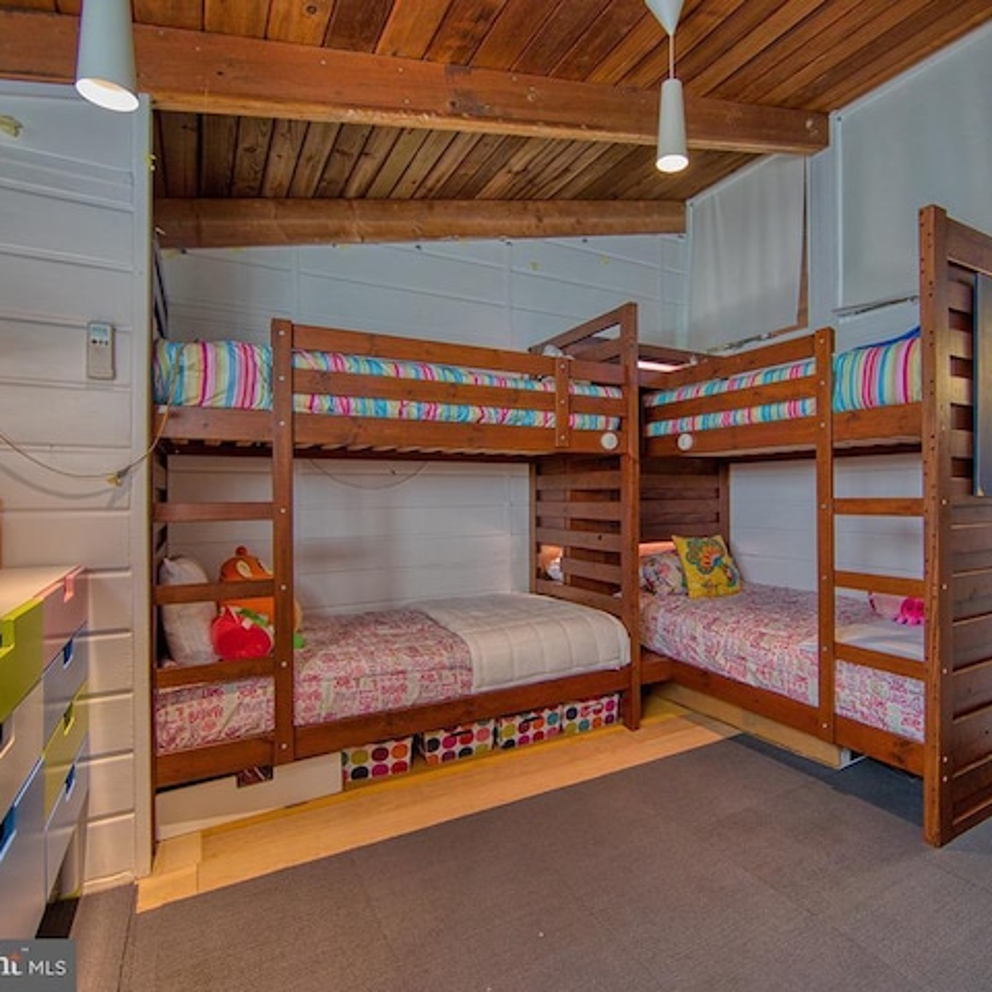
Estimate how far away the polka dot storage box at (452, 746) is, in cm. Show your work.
Endpoints: (418, 751), (497, 734)
Physical size ≈ 34.6 cm
Size in pixels = √((497 − 418)² + (751 − 734)²) = 81 px
Focal length ≈ 660 px
Depth = focal length × physical size / size in pixels = 660 × 34.6 / 81 = 281.9 cm
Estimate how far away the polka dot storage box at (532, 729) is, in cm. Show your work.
Endpoints: (495, 736), (560, 720)
Physical size ≈ 30.6 cm
Size in pixels = √((560 − 495)² + (736 − 720)²) = 67 px
Depth = focal length × physical size / size in pixels = 660 × 30.6 / 67 = 301.4 cm
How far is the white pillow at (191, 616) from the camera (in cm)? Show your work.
Endpoints: (186, 556), (190, 666)
Physical size ≈ 38.5 cm
Size in pixels = √((190 − 186)² + (666 − 556)²) = 110 px
Depth = focal length × physical size / size in pixels = 660 × 38.5 / 110 = 231.0 cm
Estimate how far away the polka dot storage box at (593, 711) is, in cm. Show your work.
Endpoints: (559, 722), (620, 708)
Physical size ≈ 30.1 cm
Size in pixels = √((620 − 559)² + (722 − 708)²) = 63 px
Depth = focal length × physical size / size in pixels = 660 × 30.1 / 63 = 315.3 cm
